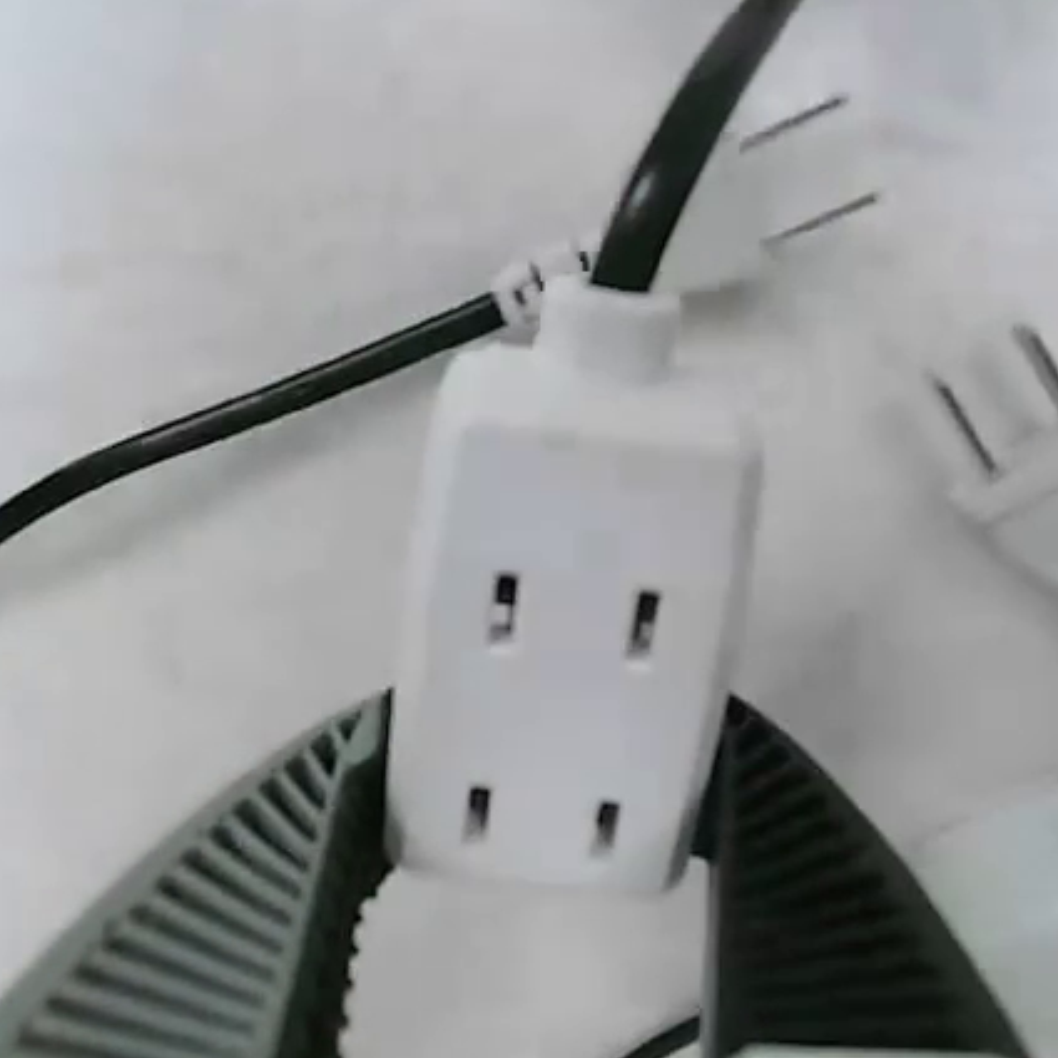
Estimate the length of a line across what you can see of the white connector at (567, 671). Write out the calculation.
Actual size ≈ 5.7 cm
Opposite edges: (542, 879), (614, 293)
Apparent size = sqrt((614 - 542)^2 + (879 - 293)^2) = 590 px
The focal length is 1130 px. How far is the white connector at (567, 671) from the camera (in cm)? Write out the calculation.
Depth = focal length * actual size / apparent size = 1130 * 5.7 / 590 = 10.9 cm
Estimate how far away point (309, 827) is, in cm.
10.3
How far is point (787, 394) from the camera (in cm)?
15.0
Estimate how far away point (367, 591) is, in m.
0.168
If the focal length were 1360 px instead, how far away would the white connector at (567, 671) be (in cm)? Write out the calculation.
Depth = focal length * actual size / apparent size = 1360 * 5.7 / 590 = 13.1 cm
